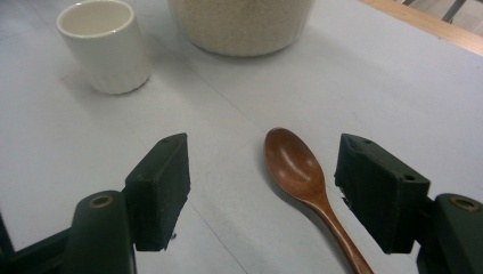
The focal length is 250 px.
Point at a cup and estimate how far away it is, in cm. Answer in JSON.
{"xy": [98, 27], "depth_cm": 24.1}
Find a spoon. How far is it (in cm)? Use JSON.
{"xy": [295, 171], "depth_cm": 19.6}
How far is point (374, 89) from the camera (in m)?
0.275
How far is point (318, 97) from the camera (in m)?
0.264
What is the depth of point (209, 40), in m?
0.264
